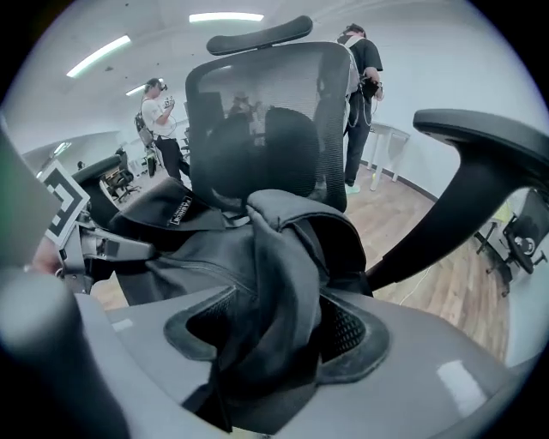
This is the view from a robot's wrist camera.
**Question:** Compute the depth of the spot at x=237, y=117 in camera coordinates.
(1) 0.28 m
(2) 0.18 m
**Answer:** (1)

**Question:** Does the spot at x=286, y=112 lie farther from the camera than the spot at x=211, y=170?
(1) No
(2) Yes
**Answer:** (1)

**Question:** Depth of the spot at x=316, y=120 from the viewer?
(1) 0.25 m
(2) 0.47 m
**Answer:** (1)

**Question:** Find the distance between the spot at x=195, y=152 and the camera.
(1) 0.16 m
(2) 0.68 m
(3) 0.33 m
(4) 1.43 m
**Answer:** (3)

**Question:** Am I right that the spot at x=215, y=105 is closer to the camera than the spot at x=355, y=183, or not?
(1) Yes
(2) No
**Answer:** (1)

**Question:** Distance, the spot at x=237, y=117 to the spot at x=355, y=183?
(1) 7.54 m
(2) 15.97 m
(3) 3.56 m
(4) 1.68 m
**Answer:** (4)

